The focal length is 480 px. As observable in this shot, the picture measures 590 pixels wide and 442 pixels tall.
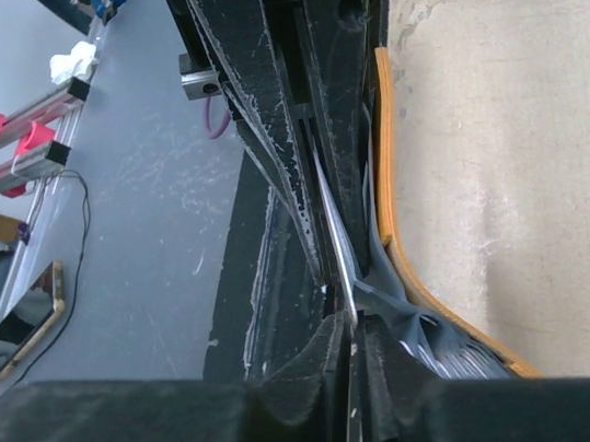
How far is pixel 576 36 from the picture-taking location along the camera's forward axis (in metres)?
0.26

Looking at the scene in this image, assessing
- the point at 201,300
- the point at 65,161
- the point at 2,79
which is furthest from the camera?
the point at 2,79

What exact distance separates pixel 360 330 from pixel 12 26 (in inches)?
107.52

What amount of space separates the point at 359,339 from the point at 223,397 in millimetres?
87

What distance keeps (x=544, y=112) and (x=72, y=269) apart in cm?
53.9

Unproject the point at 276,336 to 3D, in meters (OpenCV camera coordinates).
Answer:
(-0.012, 0.083, 0.345)

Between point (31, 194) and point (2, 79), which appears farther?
point (2, 79)

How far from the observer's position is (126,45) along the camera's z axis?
0.73 m

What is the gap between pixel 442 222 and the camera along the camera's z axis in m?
0.29

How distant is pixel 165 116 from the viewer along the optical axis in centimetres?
57.0

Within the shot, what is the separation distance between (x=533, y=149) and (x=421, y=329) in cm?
17.7

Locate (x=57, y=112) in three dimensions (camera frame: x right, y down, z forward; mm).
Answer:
(-373, -173, 811)

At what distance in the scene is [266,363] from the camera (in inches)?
13.50

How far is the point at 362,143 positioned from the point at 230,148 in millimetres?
329

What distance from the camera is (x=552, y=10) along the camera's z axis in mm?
278

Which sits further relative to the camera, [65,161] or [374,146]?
[65,161]

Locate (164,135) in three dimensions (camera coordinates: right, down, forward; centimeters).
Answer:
(-14.3, -9.6, 55.7)

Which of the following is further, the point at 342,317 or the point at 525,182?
the point at 525,182

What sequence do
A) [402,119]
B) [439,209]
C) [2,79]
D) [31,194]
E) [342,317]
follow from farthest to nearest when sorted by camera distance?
1. [2,79]
2. [31,194]
3. [402,119]
4. [439,209]
5. [342,317]

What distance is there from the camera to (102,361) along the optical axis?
48.6cm

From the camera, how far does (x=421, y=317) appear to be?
0.13 metres

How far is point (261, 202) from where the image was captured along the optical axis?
402mm

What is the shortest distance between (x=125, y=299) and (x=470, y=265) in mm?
356
